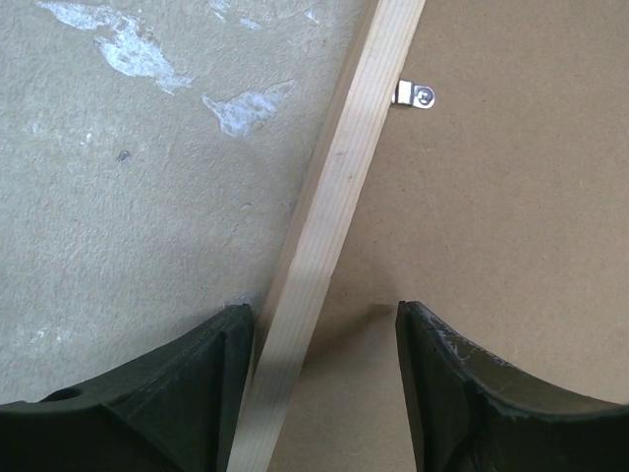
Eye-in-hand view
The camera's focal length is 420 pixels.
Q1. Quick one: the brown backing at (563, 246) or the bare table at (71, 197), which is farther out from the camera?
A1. Of the bare table at (71, 197) and the brown backing at (563, 246), the more remote from the camera is the brown backing.

